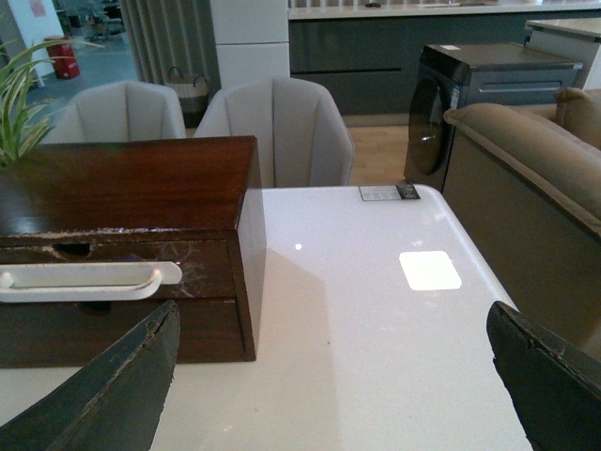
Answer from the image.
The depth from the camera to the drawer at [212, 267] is 39.4 cm.
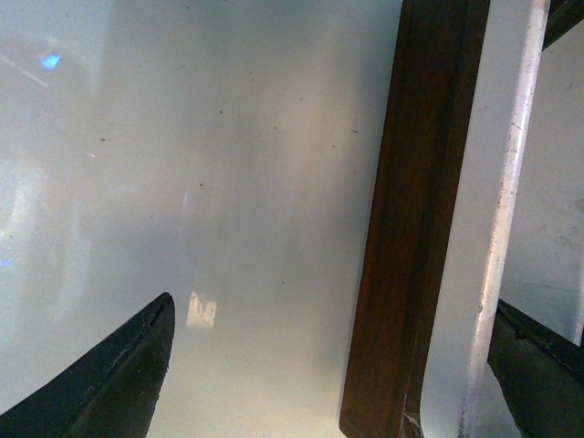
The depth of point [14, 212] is 17.3 cm.
